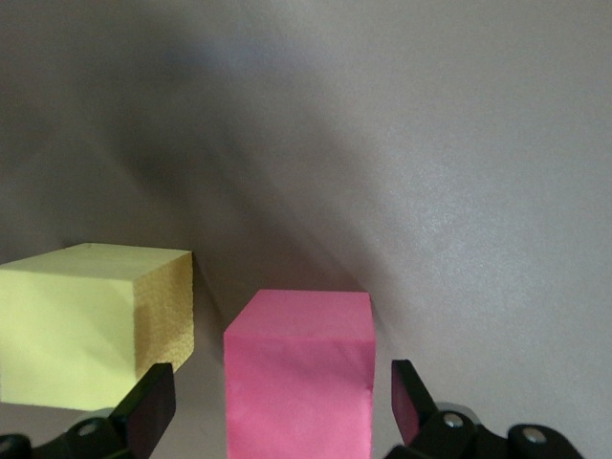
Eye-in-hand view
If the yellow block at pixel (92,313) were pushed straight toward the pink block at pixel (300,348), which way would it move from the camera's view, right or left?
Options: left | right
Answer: right
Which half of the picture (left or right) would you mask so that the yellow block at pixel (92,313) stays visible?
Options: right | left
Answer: right
